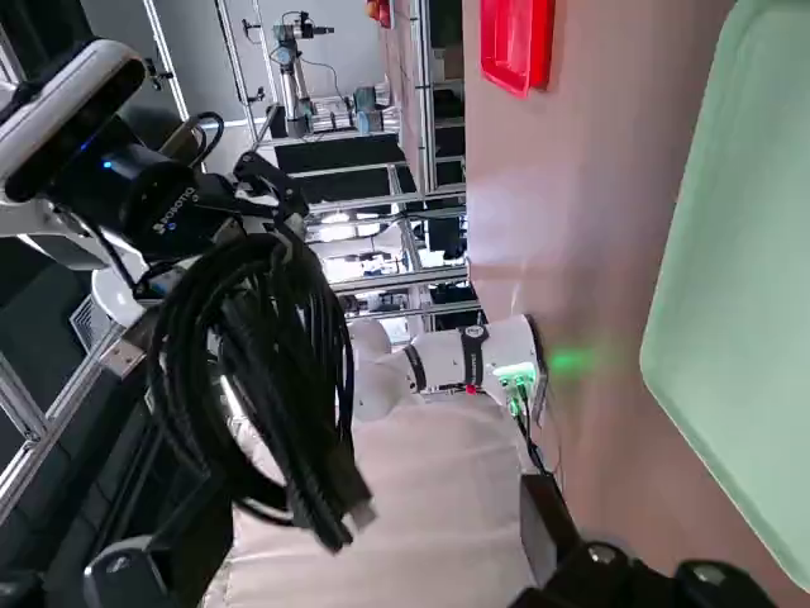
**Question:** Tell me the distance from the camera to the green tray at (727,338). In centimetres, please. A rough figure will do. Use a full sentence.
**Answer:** The scene depth at the green tray at (727,338) is 42cm.

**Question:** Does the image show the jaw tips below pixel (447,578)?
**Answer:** No.

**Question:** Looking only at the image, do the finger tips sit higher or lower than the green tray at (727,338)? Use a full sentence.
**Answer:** In the image, the finger tips appear lower than the green tray at (727,338).

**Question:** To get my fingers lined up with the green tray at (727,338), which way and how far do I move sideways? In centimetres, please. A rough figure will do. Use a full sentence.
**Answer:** The lateral shift required before the jaws line up with the green tray at (727,338) is 28cm to the right.

